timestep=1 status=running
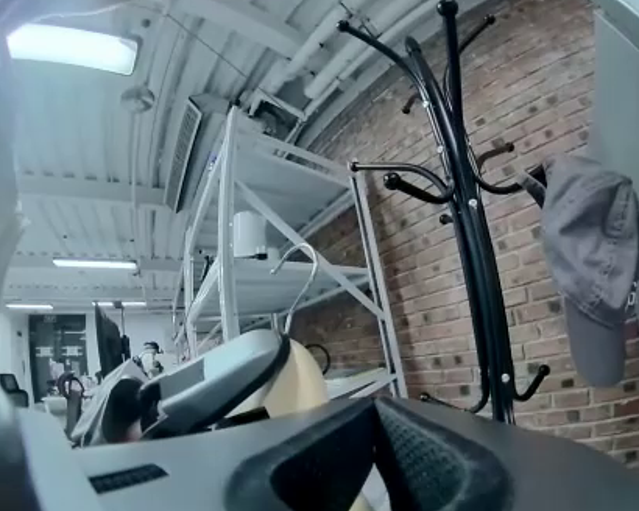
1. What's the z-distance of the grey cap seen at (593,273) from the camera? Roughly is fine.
It's about 13 cm away.
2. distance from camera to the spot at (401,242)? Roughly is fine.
Somewhere near 96 cm.
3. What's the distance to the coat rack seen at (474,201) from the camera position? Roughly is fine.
Depth: 28 cm.
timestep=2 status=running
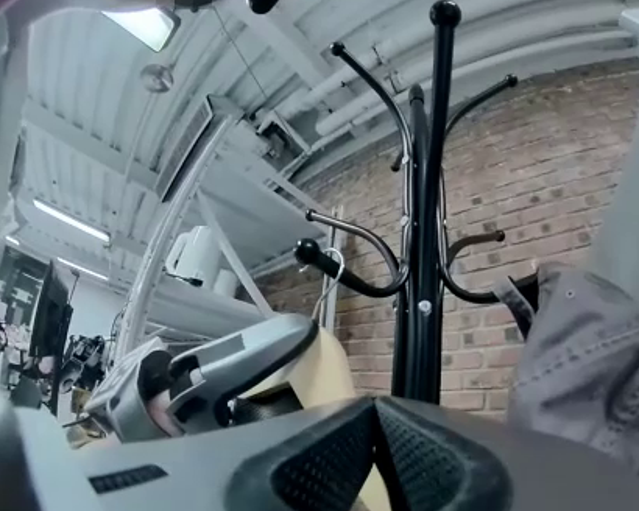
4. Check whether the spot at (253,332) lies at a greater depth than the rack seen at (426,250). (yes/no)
no
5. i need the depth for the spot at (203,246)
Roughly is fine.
Somewhere near 82 cm.
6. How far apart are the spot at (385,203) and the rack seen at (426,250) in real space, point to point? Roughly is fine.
Approximately 86 cm.
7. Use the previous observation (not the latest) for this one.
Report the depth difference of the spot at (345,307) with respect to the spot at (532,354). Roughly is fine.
That's about 72 cm.
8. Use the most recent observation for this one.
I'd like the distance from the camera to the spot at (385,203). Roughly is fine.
Depth: 103 cm.
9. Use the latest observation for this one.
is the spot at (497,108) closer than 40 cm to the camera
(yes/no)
no
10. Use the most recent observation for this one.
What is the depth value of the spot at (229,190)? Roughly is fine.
90 cm.
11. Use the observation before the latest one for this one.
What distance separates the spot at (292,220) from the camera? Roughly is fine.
About 137 cm.
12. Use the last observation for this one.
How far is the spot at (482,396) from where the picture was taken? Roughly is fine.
Estimated at 46 cm.
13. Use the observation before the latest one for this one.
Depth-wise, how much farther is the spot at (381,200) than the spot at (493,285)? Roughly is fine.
Depth difference is 82 cm.
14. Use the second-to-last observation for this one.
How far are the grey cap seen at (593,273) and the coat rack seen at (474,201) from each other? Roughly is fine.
Roughly 18 cm.
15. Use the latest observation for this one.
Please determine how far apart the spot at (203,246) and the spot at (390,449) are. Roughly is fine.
Just about 86 cm.
